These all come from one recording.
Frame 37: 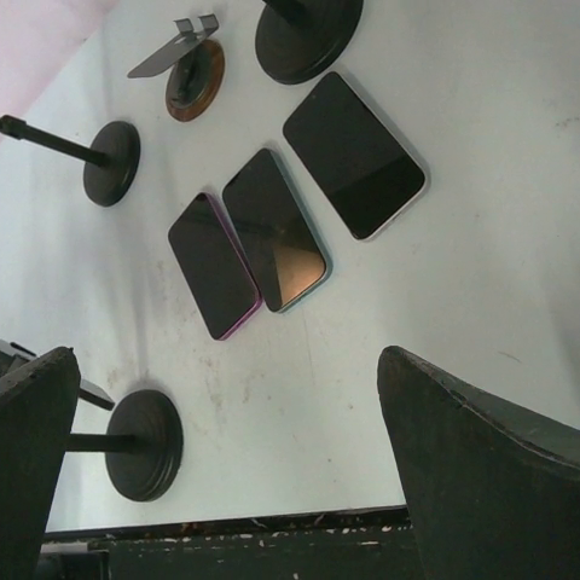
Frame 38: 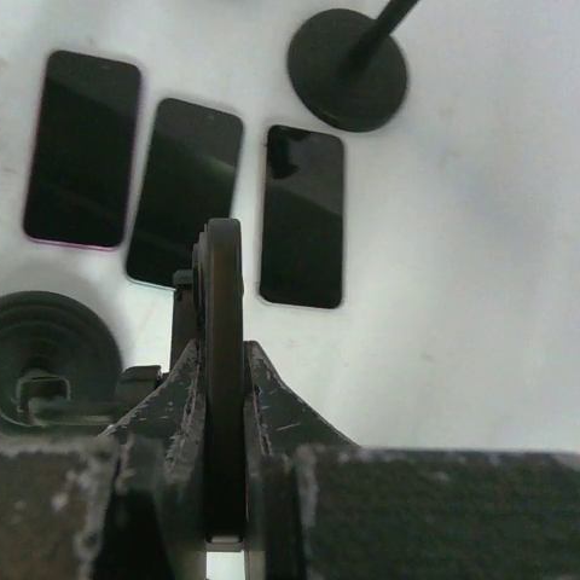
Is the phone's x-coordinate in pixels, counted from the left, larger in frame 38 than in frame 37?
No
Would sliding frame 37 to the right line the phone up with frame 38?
No
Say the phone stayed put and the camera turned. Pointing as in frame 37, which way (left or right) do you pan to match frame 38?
Right
